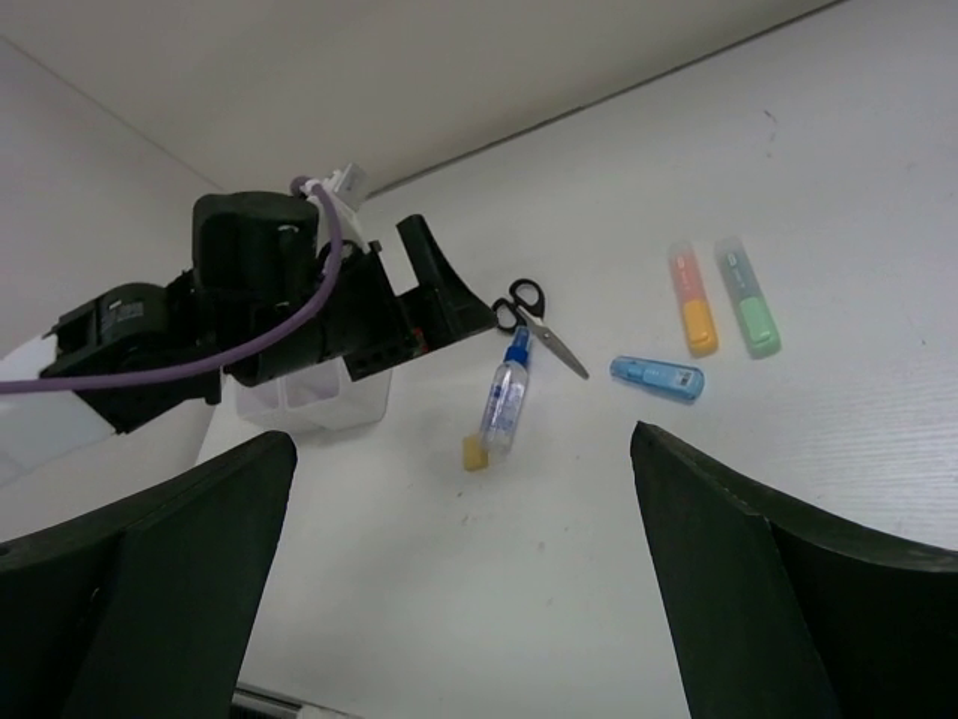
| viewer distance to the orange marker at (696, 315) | 50 cm |
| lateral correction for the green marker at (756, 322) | right by 22 cm |
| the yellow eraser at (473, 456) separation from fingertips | 44 cm |
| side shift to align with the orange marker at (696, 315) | right by 19 cm |
